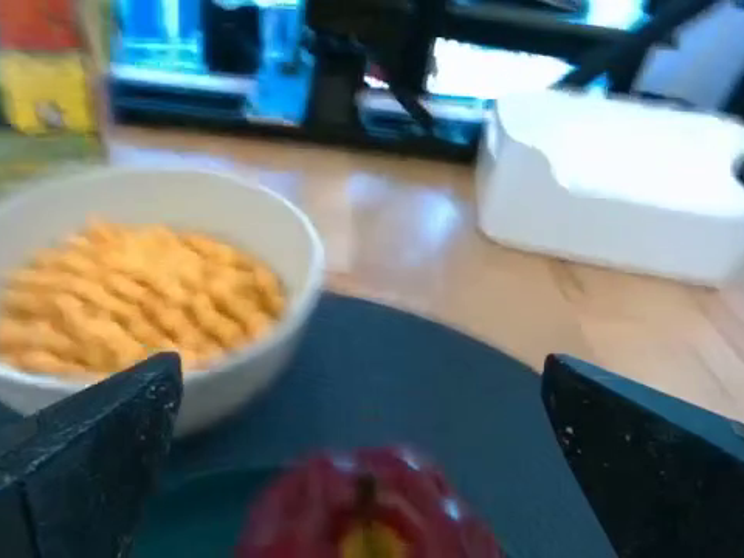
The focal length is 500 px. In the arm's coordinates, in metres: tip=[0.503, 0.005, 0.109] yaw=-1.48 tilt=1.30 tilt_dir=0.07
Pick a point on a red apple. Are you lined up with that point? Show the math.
Red apple: at (365, 504)
Going straight down, the gripper lands: below the picture
Error right in the picture ≈ 0.005 m
Error up in the picture ≈ -0.016 m, after correcting for the viewing angle (in raw pixels, the point is above the landing spot)
Picture right, in the arm's axes = (cos(yaw), sin(yaw)) = (cos(-1.48), sin(-1.48)) = (0.091, -0.996)
Picture up, in the arm's axes = (-sin(yaw), cos(yaw)) = (0.996, 0.091)
Move = error right × picture right + error up × picture up = 0.005 × (0.091, -0.996) + (-0.016) × (0.996, 0.091) = (-0.015, -0.006) m
New position = tip + move = (0.503, 0.005) + (-0.015, -0.006) = (0.488, -0.001) m
Length of the move = √((-0.015)² + (-0.006)²) = 0.016 m
Lined up (within 0.02 m)? 0.016 < 0.02, so yes
